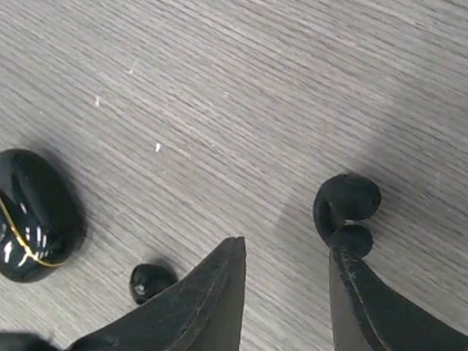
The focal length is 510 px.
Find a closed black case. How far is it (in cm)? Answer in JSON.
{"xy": [25, 214], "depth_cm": 19.7}
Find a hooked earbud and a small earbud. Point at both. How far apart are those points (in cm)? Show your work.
Hooked earbud: at (346, 206), depth ≈ 15.4 cm
Small earbud: at (151, 279), depth ≈ 18.9 cm
Difference in the image plane ≈ 7.5 cm
Depth difference = 18.9 - 15.4 = 3.5 cm
Total distance = sqrt(difference in the image plane^2 + depth difference^2) = sqrt(7.5^2 + 3.5^2) = 8.3 cm
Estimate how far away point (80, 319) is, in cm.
22.1
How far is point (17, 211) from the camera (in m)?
0.20
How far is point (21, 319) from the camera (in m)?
0.24
